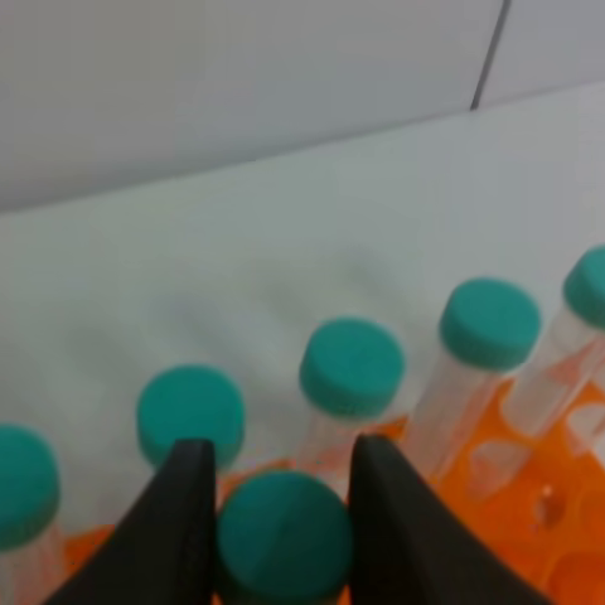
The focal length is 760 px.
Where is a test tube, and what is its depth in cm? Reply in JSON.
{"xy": [284, 537], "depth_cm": 10.6}
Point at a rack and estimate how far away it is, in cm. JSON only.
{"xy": [566, 503], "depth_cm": 21.5}
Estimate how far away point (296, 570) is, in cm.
10.3
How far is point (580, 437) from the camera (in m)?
0.250
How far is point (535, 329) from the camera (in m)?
0.162
